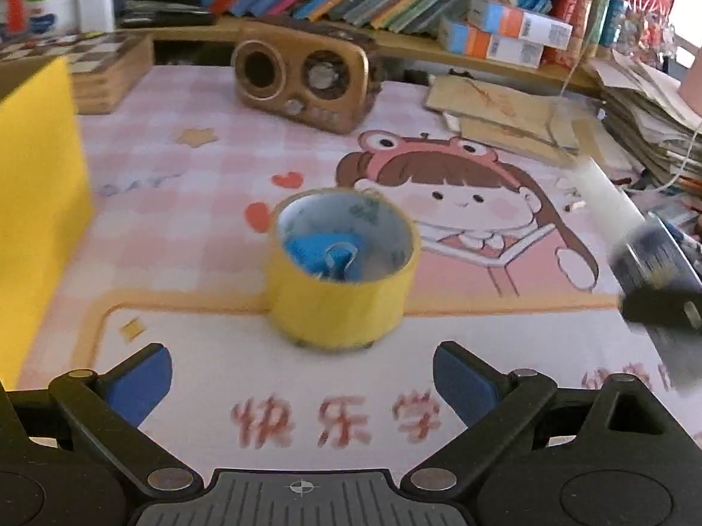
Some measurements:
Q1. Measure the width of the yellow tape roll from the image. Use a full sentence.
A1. The physical width of the yellow tape roll comes out to 7.1 centimeters.

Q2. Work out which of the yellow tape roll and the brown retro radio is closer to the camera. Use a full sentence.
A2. In the depth comparison of the yellow tape roll and the brown retro radio, the closer one is the yellow tape roll.

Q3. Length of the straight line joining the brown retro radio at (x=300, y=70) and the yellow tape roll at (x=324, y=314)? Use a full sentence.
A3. The estimated distance from the yellow tape roll at (x=324, y=314) to the brown retro radio at (x=300, y=70) is 24.5 centimeters.

